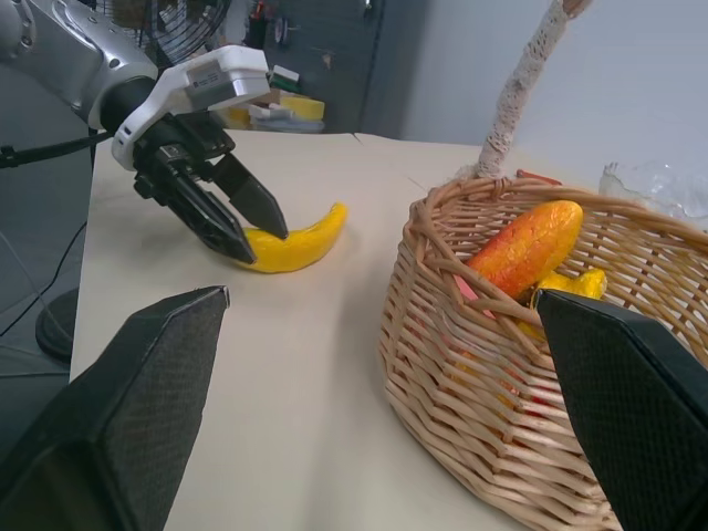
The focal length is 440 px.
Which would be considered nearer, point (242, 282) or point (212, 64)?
point (212, 64)

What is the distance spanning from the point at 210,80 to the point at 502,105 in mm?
181

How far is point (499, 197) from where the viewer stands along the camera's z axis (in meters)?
0.315

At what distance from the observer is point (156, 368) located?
0.065 metres

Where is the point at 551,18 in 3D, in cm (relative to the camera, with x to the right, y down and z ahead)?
(11.1, -13.5, 23.6)

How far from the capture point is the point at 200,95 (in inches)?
10.08

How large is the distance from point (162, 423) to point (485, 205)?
28.6 centimetres

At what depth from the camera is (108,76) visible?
27.1cm

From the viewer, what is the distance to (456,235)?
1.037 feet

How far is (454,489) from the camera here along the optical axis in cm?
21.3

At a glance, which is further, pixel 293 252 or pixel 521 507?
pixel 293 252

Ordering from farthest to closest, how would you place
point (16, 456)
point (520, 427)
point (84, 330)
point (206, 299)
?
point (84, 330)
point (520, 427)
point (206, 299)
point (16, 456)

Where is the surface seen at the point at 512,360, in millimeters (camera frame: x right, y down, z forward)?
(67, 39, 178)

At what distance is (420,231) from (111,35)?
0.239 meters

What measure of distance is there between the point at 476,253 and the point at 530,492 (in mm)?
161

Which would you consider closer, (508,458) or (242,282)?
(508,458)

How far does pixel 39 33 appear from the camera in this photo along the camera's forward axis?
0.259 metres

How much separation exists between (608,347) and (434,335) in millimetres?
141

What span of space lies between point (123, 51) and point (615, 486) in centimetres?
32.9

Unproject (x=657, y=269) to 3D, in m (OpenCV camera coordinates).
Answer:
(0.204, 0.003, 0.286)

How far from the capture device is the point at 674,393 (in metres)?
0.059

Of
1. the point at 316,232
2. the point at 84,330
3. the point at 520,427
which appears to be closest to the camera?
the point at 520,427

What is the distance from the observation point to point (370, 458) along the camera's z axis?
0.224 m
